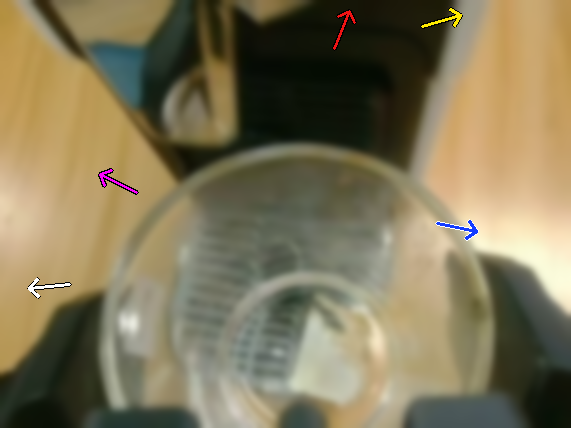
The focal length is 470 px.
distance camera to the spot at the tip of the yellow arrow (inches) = 4
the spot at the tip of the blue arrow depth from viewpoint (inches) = 9
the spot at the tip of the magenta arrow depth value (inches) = 10
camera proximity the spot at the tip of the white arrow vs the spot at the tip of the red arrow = spot at the tip of the red arrow
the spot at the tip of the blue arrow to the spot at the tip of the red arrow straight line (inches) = 6
